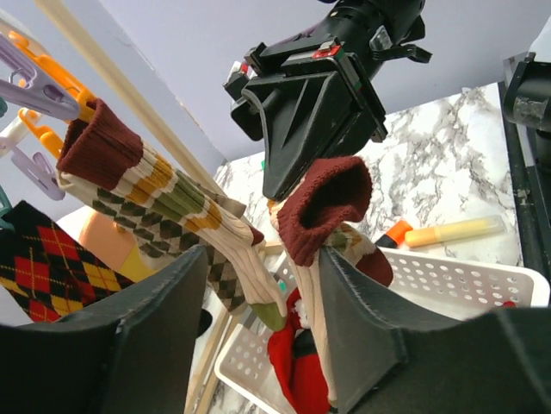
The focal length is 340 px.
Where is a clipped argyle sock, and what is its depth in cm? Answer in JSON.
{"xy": [102, 153], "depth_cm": 22.9}
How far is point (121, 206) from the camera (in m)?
0.314
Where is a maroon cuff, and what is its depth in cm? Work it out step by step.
Position in the image: (333, 196)
Opposite edges: (282, 240), (365, 166)
Apparent span = √((365 - 282)² + (240 - 166)²) = 111 px
Physical span ≈ 5.1 cm
Depth = focal length × physical span / apparent span = 340 × 5.1 / 111 = 15.6 cm
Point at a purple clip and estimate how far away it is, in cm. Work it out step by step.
Position in the image: (37, 168)
Opposite edges: (25, 174), (43, 155)
Apparent span = √((43 - 25)² + (174 - 155)²) = 26 px
Physical span ≈ 2.7 cm
Depth = focal length × physical span / apparent span = 340 × 2.7 / 26 = 35.3 cm
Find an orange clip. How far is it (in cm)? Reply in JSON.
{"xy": [58, 71], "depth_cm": 23.0}
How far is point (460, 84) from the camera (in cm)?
69.3
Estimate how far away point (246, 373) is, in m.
0.424
